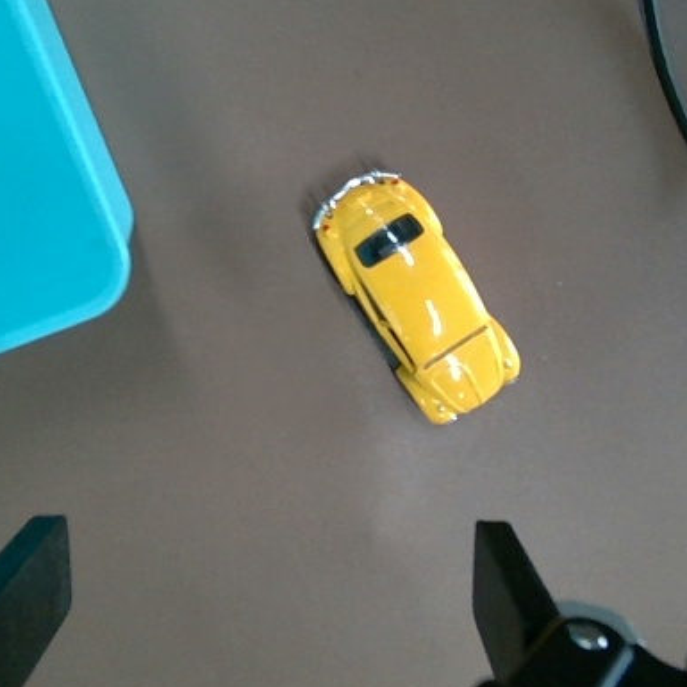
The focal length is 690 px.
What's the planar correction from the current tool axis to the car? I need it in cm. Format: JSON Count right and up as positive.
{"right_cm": 4.7, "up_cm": 4.4}

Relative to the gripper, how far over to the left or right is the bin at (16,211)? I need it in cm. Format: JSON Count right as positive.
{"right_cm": -10.5}

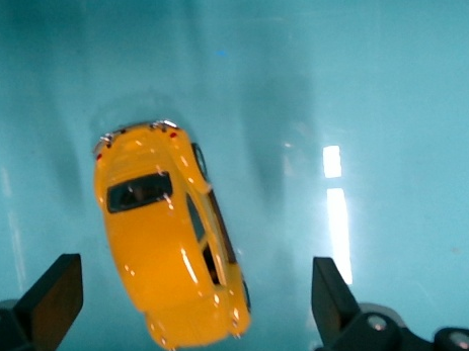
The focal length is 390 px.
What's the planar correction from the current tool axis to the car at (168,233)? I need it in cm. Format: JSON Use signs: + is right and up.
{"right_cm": -1.0, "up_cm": 2.3}

